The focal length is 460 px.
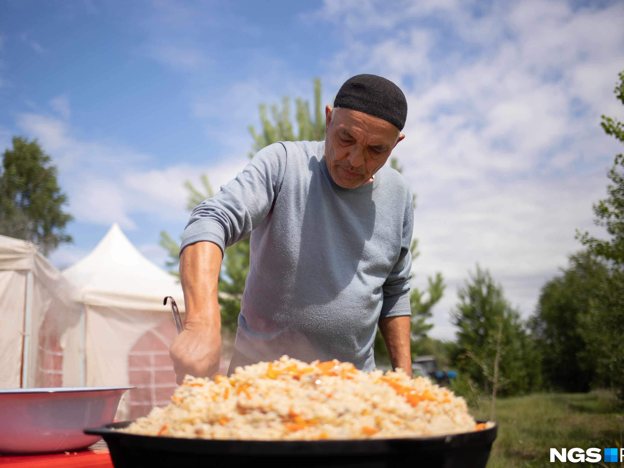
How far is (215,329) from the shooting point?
95 centimetres

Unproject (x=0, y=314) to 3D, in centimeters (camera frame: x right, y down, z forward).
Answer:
(-370, 96, 538)

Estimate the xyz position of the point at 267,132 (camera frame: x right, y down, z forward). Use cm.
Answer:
(-85, -194, 879)

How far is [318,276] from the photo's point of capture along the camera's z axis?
4.60 feet

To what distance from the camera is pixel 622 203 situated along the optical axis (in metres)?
6.91

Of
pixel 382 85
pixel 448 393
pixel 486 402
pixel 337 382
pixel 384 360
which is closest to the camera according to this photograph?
pixel 337 382

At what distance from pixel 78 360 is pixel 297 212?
24.4ft

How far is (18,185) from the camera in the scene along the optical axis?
24.2 meters

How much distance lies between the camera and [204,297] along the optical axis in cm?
101

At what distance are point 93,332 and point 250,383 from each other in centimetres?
787

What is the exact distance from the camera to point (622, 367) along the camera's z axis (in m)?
9.41

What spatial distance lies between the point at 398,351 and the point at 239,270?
6.81m

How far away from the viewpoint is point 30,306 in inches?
218

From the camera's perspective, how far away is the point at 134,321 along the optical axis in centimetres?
792

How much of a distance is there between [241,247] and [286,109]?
2.80 metres

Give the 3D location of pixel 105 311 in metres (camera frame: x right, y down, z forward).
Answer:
(-3.52, 1.32, 7.74)

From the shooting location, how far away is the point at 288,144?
1559 mm

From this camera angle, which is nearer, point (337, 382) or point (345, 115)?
point (337, 382)

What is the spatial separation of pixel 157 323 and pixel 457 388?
5817mm

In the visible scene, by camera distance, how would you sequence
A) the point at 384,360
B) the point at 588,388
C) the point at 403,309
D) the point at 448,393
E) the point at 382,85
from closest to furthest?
the point at 448,393 < the point at 382,85 < the point at 403,309 < the point at 384,360 < the point at 588,388

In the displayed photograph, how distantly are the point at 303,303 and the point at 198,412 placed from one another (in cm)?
69

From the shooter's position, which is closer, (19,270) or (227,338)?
(19,270)

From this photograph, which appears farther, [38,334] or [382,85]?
[38,334]
